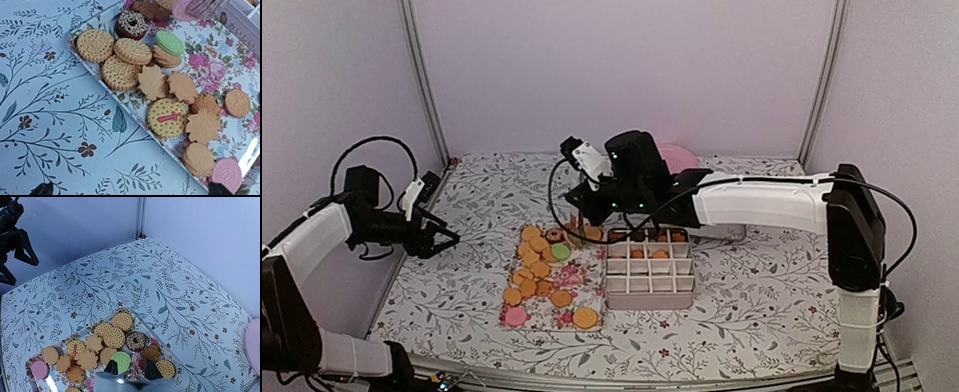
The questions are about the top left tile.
(1) Between pixel (108,191) and pixel (199,53), which is nearer the lens?
Solution: Pixel (108,191)
(2) Taking depth into account, what's the distance between pixel (52,12) and pixel (0,194)? (Unit: cm)
Solution: 24.8 centimetres
(3) delta depth pixel (52,12) vs pixel (0,194)? (Unit: cm)
Solution: 10.1 centimetres
(4) Which of the two, pixel (50,3) or pixel (255,175), is further from the camera?
Solution: Pixel (50,3)
(5) What is the distance between the camera and pixel (99,68)? (Unit: cm)
Solution: 29.4 centimetres
(6) How far is pixel (255,175) from pixel (50,3)? (Unit: cm)
Solution: 36.5 centimetres
